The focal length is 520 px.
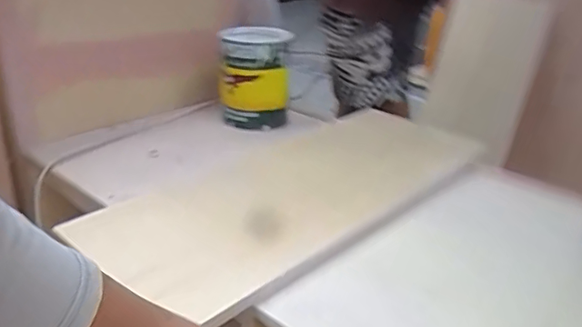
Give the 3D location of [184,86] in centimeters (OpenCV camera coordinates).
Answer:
(-23.8, -17.1, 114.9)

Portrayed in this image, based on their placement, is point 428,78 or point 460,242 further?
point 428,78

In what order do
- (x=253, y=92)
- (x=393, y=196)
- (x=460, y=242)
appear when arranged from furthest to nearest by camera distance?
(x=253, y=92) > (x=393, y=196) > (x=460, y=242)

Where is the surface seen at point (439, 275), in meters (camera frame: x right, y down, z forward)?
(0.207, 0.156, 0.716)

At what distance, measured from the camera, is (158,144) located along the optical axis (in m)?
1.031

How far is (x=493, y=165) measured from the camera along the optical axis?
3.236 ft

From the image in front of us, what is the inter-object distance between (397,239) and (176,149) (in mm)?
470

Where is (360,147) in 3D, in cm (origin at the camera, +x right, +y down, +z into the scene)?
(13.7, -3.1, 101.3)

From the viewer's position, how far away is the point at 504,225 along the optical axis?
2.620 feet

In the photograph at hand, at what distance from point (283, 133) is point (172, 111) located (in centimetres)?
25.3

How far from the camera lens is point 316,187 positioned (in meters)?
0.924

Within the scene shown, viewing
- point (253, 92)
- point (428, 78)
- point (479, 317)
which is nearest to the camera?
point (479, 317)

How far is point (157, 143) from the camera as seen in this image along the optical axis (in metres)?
1.035

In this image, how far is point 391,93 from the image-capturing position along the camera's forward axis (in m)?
1.241

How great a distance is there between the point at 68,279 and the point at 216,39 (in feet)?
2.861

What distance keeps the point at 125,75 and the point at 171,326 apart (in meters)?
0.898

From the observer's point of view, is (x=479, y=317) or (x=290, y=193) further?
(x=290, y=193)

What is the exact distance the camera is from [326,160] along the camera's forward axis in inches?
38.59

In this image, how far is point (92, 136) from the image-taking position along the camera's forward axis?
1.094m

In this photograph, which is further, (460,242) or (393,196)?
(393,196)

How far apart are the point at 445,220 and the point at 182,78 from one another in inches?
25.61

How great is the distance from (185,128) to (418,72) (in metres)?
1.813

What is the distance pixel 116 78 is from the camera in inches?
45.07
